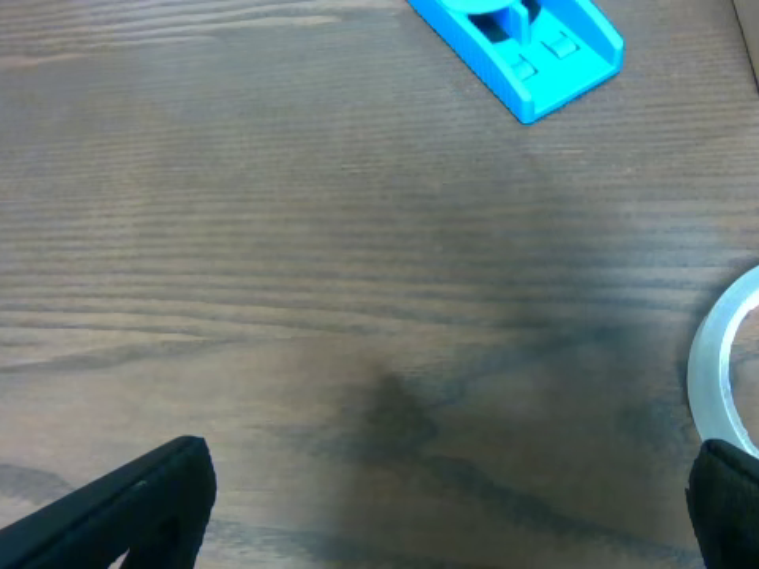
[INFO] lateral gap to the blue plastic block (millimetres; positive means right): +43
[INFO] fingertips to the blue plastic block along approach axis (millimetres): 180
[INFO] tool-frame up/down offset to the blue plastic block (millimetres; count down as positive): -67
